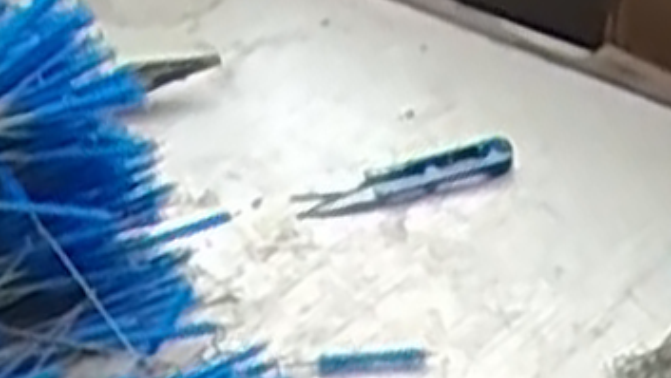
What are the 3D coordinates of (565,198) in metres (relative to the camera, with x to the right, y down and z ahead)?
(0.104, 0.004, 0.668)

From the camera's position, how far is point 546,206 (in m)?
0.666

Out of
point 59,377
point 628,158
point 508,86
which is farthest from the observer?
point 508,86

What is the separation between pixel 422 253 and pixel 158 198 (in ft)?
0.395

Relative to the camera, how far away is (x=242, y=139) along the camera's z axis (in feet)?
2.403

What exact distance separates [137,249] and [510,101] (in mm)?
230

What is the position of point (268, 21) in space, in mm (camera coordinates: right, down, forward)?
(-38, -95, 824)

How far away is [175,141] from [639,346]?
0.259 metres

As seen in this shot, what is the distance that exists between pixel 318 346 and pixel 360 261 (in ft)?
0.195

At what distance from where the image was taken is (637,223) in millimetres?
647

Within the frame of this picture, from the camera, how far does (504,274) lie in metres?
0.629

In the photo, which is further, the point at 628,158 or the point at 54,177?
the point at 628,158

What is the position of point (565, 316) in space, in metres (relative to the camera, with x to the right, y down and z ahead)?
(0.095, 0.052, 0.609)

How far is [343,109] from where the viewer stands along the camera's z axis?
28.53 inches

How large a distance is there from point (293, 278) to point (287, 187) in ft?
0.224

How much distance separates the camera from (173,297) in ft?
2.008

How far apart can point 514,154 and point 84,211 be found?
21.3 centimetres

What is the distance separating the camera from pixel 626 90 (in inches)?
29.23

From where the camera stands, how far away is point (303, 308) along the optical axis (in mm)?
620

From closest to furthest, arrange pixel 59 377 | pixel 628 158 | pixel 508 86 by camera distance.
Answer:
pixel 59 377 → pixel 628 158 → pixel 508 86

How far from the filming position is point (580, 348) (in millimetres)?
594

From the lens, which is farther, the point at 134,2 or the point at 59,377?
the point at 134,2

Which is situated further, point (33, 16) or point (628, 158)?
point (628, 158)
